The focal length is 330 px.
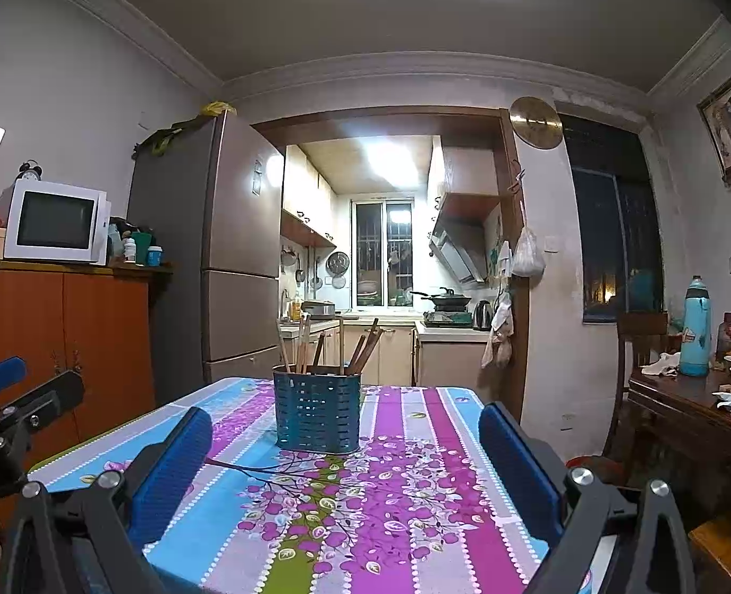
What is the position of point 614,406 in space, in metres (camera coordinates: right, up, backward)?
(1.508, -0.614, -1.437)

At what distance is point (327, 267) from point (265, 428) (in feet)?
11.17

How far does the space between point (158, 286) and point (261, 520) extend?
118.5 cm

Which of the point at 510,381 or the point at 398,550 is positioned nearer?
the point at 398,550

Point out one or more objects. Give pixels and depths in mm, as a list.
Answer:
- fridge door (245, 202): 1315 mm

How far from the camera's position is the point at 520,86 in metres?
1.58

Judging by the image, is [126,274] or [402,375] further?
[402,375]

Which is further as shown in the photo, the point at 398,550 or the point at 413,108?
the point at 413,108

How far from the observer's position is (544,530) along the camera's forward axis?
0.06 metres

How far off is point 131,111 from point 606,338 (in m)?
2.88

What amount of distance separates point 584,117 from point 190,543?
105.02 inches

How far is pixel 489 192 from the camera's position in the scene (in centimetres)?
187.7

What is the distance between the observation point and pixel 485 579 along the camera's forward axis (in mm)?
203

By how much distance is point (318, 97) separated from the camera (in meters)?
1.76

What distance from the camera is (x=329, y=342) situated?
291.4 cm

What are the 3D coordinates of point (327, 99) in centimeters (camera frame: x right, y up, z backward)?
(-21.6, 123.8, -175.1)

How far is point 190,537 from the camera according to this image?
244 millimetres

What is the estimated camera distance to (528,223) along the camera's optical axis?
1.57 m
